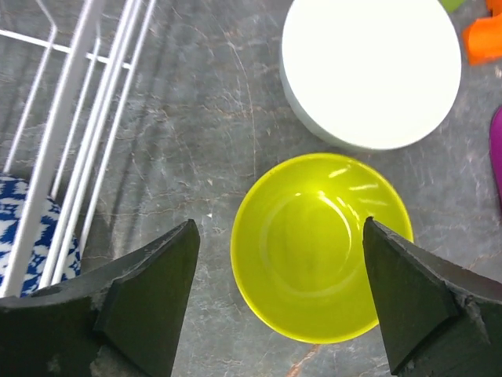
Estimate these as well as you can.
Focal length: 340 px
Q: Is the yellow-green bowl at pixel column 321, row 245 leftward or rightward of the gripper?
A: right
